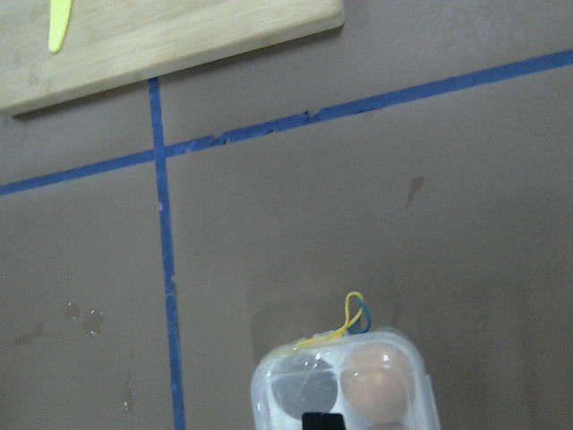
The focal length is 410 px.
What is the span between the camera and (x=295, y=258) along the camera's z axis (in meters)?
0.307

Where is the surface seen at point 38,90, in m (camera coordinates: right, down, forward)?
(-0.225, -0.112, 0.373)

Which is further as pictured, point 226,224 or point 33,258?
point 33,258

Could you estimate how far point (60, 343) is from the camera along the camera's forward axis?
362mm

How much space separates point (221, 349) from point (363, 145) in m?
0.187

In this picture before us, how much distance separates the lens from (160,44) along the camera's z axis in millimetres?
340

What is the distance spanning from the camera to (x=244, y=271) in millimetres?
318

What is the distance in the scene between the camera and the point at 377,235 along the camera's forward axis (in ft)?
0.957

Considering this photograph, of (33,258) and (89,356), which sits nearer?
(89,356)

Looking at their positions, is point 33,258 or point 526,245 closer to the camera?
point 526,245

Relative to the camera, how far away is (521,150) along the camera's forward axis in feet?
0.886

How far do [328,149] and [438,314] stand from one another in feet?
0.455

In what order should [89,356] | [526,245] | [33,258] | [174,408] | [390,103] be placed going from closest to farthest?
[526,245] → [390,103] → [174,408] → [89,356] → [33,258]

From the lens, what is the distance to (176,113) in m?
0.350

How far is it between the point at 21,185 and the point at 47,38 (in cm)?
13.9

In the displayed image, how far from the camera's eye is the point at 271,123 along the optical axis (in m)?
0.323

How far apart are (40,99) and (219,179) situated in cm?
19.1

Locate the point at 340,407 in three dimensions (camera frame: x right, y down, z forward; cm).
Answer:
(3.3, 12.1, 25.8)

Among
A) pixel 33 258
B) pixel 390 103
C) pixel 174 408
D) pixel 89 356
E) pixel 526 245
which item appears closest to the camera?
pixel 526 245

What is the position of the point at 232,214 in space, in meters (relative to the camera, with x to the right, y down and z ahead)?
(-0.044, 0.001, 0.326)

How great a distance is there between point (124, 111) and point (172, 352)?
211mm

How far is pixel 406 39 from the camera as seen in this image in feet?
0.980

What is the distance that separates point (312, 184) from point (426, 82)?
108mm
